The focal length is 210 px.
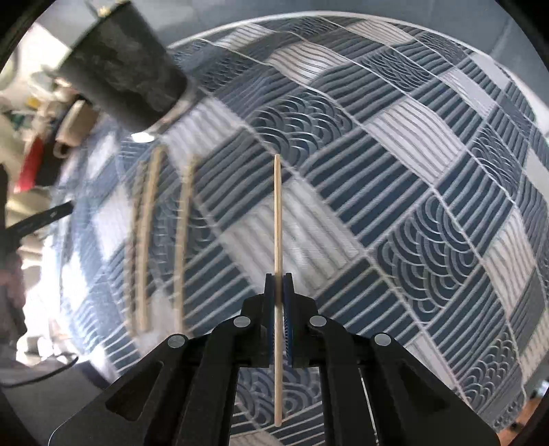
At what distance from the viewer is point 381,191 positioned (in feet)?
0.44

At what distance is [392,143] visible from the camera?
13.9 centimetres

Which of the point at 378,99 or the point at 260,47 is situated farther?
the point at 260,47

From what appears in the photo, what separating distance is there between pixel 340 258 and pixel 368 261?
0.062 ft

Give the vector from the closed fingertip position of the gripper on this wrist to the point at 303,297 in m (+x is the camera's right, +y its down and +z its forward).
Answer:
(0.013, -0.003, -0.033)

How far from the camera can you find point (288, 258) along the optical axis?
0.14 m

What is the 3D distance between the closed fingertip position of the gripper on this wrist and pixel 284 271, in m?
0.01

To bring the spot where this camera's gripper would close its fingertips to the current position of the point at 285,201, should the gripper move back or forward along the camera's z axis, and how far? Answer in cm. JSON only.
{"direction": "forward", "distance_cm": 2.0}

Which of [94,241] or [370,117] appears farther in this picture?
[94,241]

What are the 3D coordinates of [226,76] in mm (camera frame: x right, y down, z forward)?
(-56, -182, 202)

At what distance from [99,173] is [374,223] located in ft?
1.17

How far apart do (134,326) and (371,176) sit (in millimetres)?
250

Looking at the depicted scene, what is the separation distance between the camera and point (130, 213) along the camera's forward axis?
0.19 metres

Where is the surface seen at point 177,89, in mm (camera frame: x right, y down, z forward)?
(-111, -162, 188)

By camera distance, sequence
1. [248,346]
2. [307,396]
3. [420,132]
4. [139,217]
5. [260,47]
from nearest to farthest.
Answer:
[248,346] → [307,396] → [420,132] → [139,217] → [260,47]

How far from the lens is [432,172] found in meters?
0.13

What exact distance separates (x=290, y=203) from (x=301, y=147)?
4.7cm

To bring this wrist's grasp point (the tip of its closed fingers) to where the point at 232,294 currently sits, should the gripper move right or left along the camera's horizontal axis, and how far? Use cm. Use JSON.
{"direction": "left", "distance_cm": 3.1}

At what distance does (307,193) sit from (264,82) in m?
0.14

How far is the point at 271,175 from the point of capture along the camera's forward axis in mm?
156

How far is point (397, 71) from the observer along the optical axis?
15.2cm

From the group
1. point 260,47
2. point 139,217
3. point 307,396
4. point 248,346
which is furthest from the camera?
point 260,47

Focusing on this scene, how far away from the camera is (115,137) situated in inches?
9.48

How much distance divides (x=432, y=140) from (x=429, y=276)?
112 millimetres

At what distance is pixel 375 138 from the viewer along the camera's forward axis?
0.14 m

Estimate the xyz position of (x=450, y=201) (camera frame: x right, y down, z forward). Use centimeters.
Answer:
(13.5, -2.0, 11.8)

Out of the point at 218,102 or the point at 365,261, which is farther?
the point at 218,102
